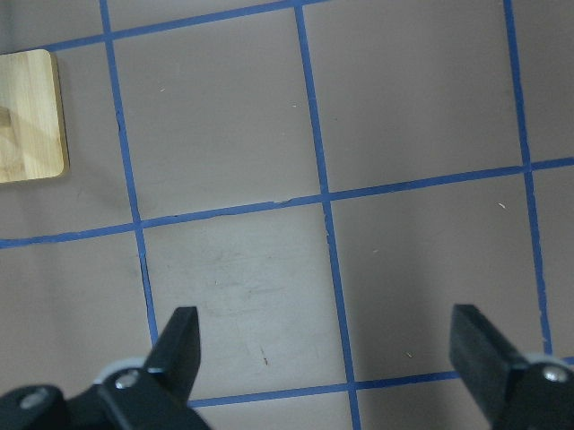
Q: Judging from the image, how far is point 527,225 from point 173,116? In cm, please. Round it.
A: approx. 45 centimetres
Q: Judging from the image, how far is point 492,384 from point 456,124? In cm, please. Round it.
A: approx. 44 centimetres
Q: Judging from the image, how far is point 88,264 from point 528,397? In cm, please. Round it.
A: approx. 55 centimetres
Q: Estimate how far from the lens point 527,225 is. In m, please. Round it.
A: approx. 0.50 metres
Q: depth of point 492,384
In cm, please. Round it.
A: approx. 11 centimetres
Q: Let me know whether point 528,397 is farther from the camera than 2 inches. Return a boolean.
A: true
